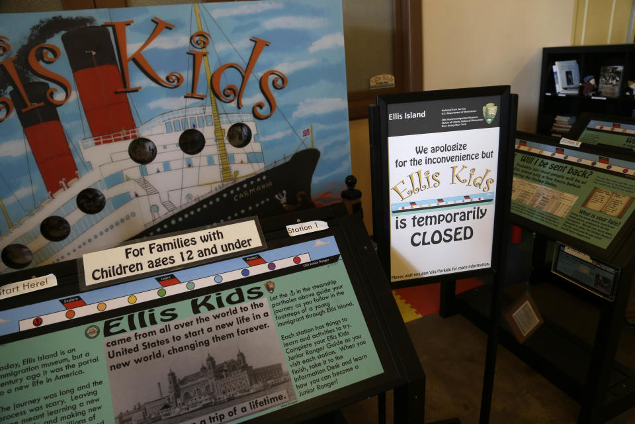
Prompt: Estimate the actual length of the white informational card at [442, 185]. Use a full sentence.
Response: Tip to tip, the white informational card at [442, 185] measures about 69 cm.

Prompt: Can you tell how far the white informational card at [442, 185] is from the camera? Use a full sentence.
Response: In camera coordinates, the white informational card at [442, 185] has a depth of 198 cm.

